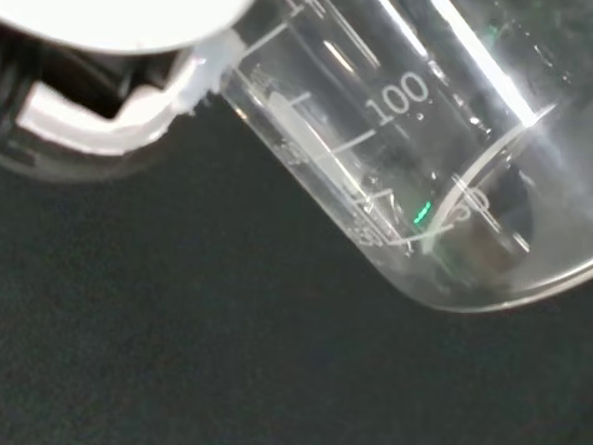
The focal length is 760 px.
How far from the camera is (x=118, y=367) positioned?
238 mm

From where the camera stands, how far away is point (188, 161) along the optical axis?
24.5 cm

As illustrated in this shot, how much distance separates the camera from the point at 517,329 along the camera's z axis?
0.290 metres

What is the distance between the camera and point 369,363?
0.881 ft

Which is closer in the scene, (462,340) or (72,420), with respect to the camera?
(72,420)

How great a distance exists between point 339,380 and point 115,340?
0.258 ft

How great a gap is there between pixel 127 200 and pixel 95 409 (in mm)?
66

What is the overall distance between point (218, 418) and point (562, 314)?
0.139m

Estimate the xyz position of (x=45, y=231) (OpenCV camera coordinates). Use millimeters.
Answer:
(-76, 3, 230)

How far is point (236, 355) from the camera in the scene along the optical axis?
0.251 m

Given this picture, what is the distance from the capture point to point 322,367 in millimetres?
262

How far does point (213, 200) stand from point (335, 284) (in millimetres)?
52

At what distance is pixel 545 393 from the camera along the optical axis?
0.295 meters

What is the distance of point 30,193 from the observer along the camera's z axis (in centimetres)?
22.8

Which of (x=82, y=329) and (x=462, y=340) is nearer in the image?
(x=82, y=329)

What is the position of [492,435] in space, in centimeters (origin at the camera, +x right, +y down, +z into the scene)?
(7.3, 8.0, 28.7)
